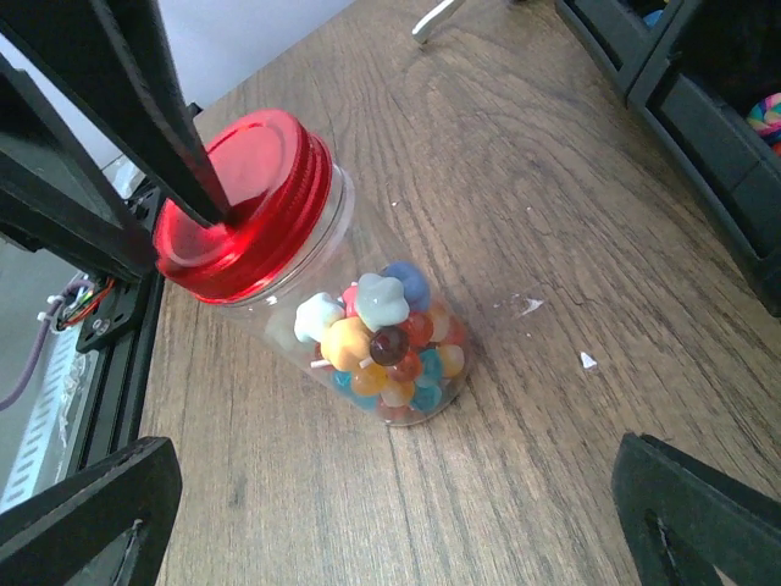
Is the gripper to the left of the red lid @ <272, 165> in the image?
nope
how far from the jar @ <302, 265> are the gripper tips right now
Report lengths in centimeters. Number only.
6.6
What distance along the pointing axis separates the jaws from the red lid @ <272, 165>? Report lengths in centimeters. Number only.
6.8
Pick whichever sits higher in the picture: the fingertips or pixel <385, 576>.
the fingertips
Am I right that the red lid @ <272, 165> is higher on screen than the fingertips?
yep
